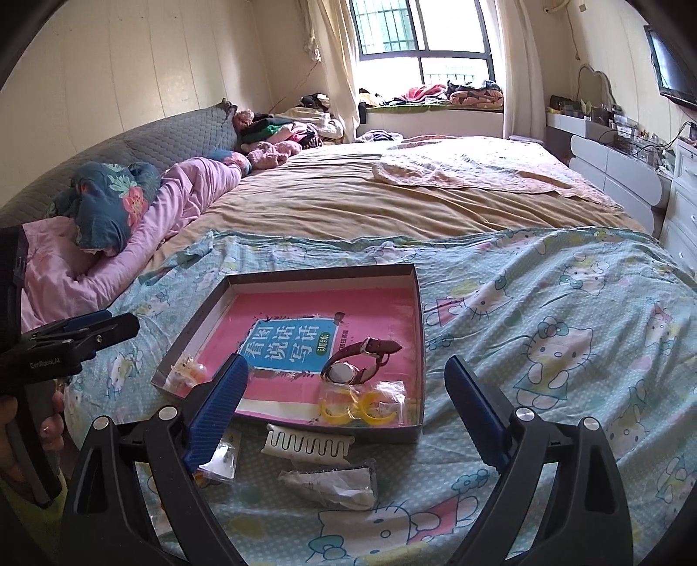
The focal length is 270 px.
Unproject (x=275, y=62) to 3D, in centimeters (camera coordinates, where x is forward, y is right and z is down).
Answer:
(210.6, -77.4, -247.8)

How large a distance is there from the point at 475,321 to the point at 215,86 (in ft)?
8.766

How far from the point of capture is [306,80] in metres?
2.175

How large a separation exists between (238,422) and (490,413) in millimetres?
238

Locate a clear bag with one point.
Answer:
(336,481)

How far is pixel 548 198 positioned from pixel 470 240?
1.203ft

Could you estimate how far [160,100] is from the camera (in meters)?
1.249

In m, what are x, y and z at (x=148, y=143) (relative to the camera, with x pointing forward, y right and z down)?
(1.146, -1.234, -0.893)

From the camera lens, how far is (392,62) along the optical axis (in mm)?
2325

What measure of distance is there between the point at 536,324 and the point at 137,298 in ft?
2.420

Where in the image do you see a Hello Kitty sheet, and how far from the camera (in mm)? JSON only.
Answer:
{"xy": [545, 331], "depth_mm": 239}

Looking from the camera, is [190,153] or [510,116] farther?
[510,116]

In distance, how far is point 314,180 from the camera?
3.171 feet

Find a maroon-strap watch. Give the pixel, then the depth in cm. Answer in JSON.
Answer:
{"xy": [354, 365], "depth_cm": 27.4}

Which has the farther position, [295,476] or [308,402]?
[308,402]

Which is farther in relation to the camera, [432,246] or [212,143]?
[212,143]

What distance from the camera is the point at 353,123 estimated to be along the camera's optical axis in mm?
2171

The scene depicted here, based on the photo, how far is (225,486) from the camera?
177 mm

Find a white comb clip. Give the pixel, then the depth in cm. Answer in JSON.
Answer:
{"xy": [307, 442], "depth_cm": 18.9}

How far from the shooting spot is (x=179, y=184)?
0.827 meters

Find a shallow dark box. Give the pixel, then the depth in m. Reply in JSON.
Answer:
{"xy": [419, 314], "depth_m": 0.285}

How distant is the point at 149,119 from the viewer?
1227mm
